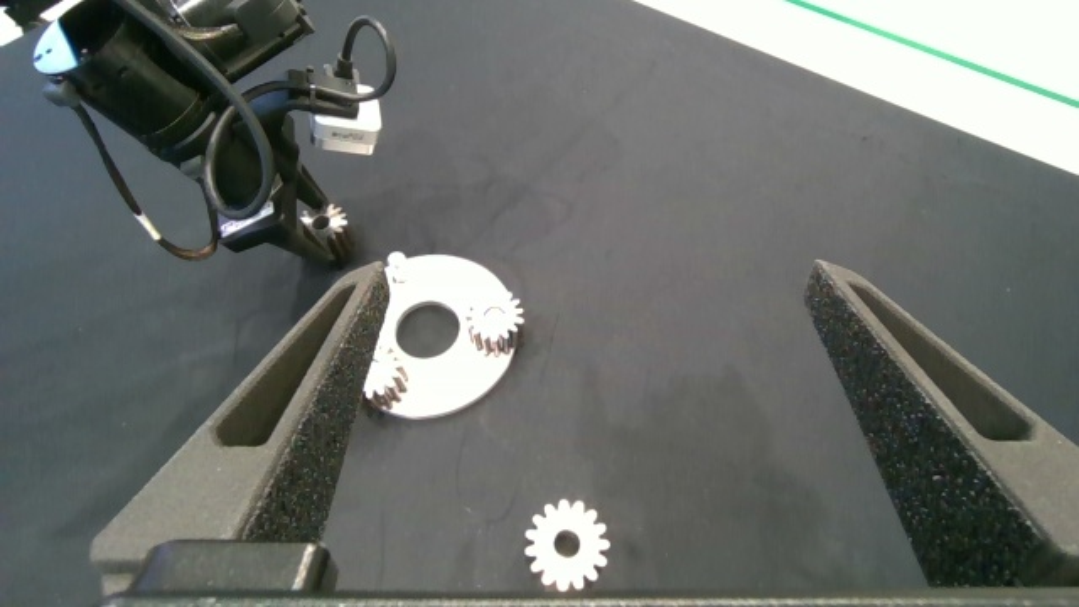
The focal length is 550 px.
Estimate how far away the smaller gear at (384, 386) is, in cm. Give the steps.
True size ≈ 3.8 cm
Opposite edges: (378, 406), (396, 355)
Size in the image = sqrt((396 - 378)^2 + (406 - 355)^2) = 54 px
Distance from the camera = focal length * true size / size in the image = 550 * 3.8 / 54 = 38.7 cm
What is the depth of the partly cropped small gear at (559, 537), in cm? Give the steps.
True size ≈ 4.9 cm
Opposite edges: (536, 515), (597, 575)
Size in the image = sqrt((597 - 536)^2 + (575 - 515)^2) = 86 px
Distance from the camera = focal length * true size / size in the image = 550 * 4.9 / 86 = 31.3 cm
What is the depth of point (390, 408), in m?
0.39
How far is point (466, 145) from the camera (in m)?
0.53
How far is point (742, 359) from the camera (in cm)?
42.1
